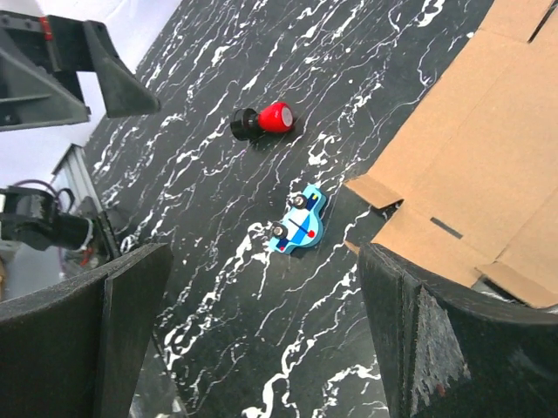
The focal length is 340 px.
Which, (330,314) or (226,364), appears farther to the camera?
(226,364)

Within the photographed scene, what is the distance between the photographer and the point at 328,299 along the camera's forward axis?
33.5 cm

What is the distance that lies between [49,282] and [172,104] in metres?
0.44

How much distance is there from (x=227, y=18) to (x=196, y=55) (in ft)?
0.28

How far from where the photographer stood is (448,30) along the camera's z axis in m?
0.35

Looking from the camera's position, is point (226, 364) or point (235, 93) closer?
point (226, 364)

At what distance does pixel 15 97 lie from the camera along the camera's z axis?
278mm

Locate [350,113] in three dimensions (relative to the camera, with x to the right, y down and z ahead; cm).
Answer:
(8.0, -11.2, 38.9)

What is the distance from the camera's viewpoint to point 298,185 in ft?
1.31

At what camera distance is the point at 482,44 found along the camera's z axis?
322 millimetres

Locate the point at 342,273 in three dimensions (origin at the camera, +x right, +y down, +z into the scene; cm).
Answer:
(6.1, 6.0, 33.4)

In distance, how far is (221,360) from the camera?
1.263 ft

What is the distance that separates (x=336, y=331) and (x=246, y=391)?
0.12 meters

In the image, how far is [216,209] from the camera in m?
0.47

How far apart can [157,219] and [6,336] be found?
0.50 m

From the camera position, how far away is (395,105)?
359 millimetres

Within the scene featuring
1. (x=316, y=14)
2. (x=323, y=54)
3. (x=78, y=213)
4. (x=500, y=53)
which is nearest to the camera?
(x=500, y=53)

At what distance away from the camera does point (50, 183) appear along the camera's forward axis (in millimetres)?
845

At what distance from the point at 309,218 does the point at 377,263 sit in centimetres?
23.7

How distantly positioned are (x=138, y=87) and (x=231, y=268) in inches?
8.95

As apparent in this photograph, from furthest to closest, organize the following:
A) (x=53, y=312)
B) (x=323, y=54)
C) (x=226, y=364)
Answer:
(x=323, y=54), (x=226, y=364), (x=53, y=312)

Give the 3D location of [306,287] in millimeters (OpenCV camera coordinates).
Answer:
(28, 78, 352)
